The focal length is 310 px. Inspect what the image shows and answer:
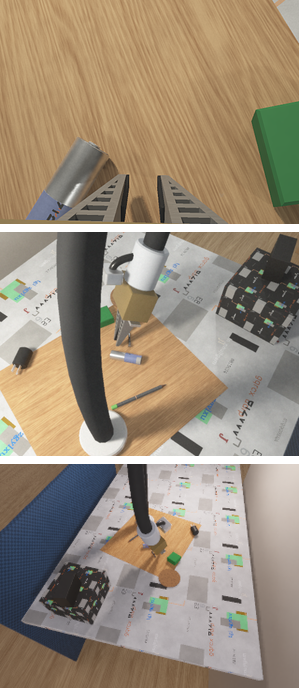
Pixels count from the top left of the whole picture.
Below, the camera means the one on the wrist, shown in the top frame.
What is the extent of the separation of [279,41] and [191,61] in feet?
0.161

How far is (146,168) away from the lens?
0.169 meters

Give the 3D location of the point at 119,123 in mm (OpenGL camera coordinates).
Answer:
(-18, -7, -181)

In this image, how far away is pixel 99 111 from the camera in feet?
0.610

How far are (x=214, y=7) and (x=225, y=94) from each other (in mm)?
56

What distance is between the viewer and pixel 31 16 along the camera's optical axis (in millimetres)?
220

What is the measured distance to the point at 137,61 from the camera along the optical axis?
0.627 ft

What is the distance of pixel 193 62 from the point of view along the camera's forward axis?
18.3cm

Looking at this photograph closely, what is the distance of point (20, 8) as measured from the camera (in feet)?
0.736

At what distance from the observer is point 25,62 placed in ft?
0.684

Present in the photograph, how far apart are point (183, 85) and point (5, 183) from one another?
0.123 meters

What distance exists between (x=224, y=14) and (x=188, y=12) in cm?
2.2

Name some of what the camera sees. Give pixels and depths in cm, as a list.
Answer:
- battery [70,180]: 15.5 cm

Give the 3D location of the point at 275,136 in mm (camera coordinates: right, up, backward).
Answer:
(56, -11, -139)

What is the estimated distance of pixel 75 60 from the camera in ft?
0.658
